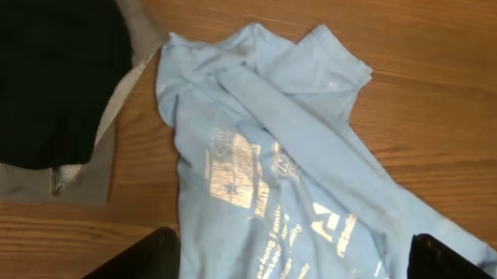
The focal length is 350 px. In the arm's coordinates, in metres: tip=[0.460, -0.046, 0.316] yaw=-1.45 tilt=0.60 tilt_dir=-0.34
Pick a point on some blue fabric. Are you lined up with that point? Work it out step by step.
Blue fabric: pixel (301, 220)
Spot straight below the gripper: (212, 171)
Error right in the image: about 0.108 m
Error up in the image: about -0.060 m
Image right, in the arm's axes = (cos(yaw), sin(yaw)) = (cos(-1.45), sin(-1.45)) = (0.121, -0.993)
Image up, in the arm's axes = (-sin(yaw), cos(yaw)) = (0.993, 0.121)
Move = error right * image right + error up * image up = 0.108 * (0.121, -0.993) + (-0.060) * (0.993, 0.121) = (-0.047, -0.115) m
New position = tip + move = (0.460, -0.046) + (-0.047, -0.115) = (0.413, -0.161) m
Length of the move = sqrt((-0.047)^2 + (-0.115)^2) = 0.124 m
Lined up (within 0.02 m)? 0.124 >= 0.02, so no
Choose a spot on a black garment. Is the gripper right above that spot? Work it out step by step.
Black garment: pixel (42, 52)
Spot straight below the gripper: (212, 171)
Error right in the image: about -0.135 m
Error up in the image: about 0.097 m
Image right, in the arm's axes = (cos(yaw), sin(yaw)) = (cos(-1.45), sin(-1.45)) = (0.121, -0.993)
Image up, in the arm's axes = (-sin(yaw), cos(yaw)) = (0.993, 0.121)
Move = error right * image right + error up * image up = -0.135 * (0.121, -0.993) + 0.097 * (0.993, 0.121) = (0.080, 0.146) m
New position = tip + move = (0.460, -0.046) + (0.080, 0.146) = (0.540, 0.100) m
Length of the move = sqrt(0.080^2 + 0.146^2) = 0.166 m
Lined up (within 0.02 m)? 0.166 >= 0.02, so no
